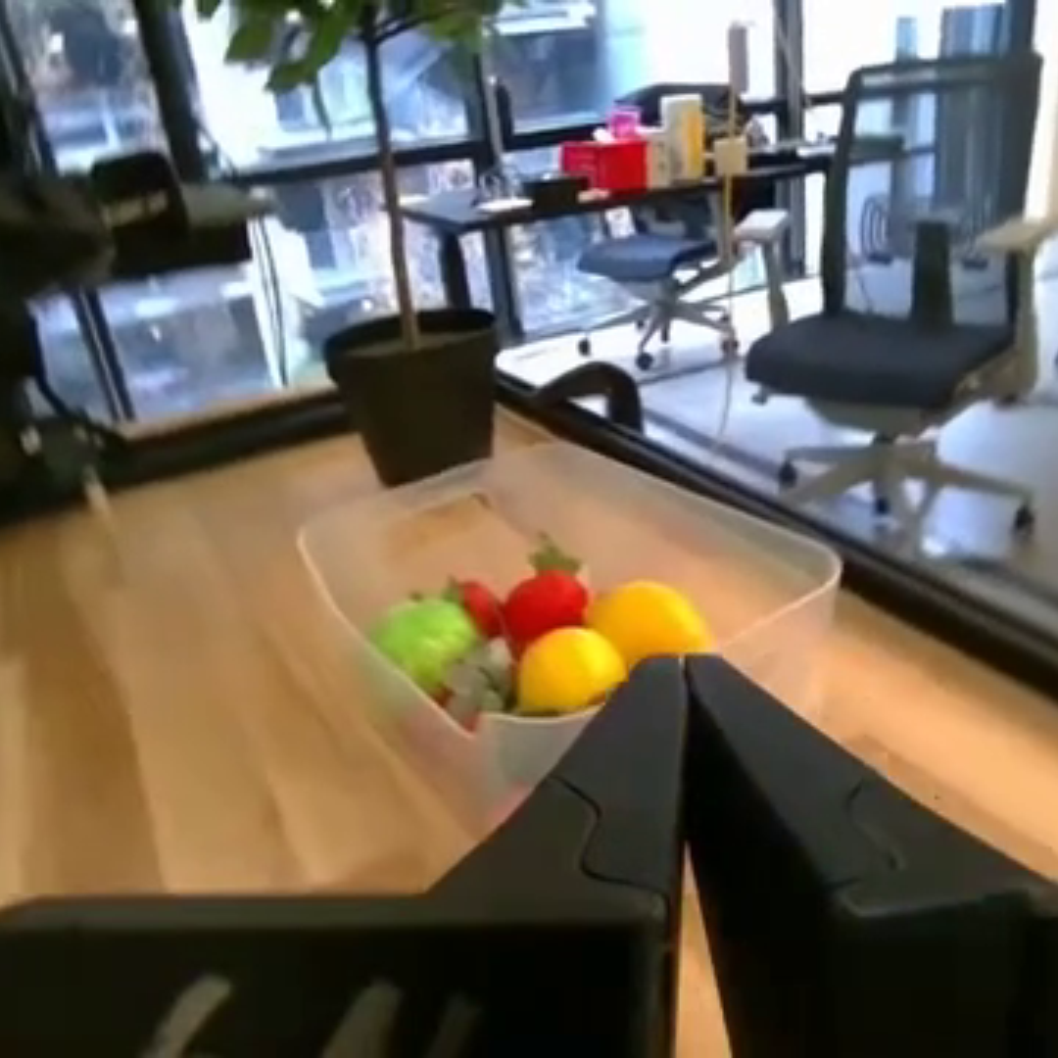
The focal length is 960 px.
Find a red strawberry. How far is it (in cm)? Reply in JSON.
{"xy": [545, 603], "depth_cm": 41.2}
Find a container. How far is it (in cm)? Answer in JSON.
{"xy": [454, 527], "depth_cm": 49.5}
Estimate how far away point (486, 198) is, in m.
2.46
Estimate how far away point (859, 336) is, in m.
2.23
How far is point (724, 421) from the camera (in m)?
3.03
